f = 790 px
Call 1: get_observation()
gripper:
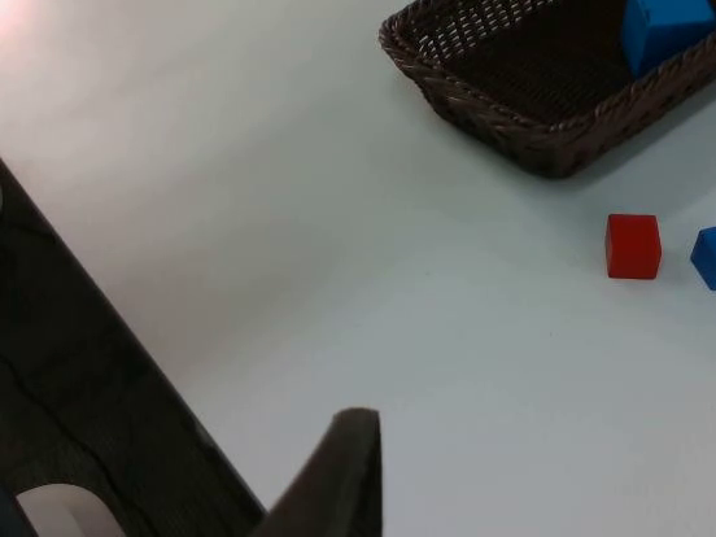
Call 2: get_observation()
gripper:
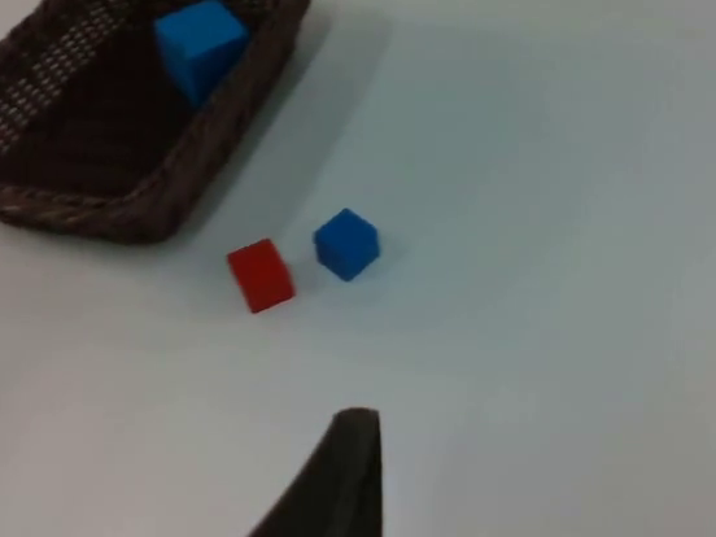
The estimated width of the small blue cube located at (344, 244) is 4.0 cm.
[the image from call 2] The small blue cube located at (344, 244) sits 47.6 cm from the camera.
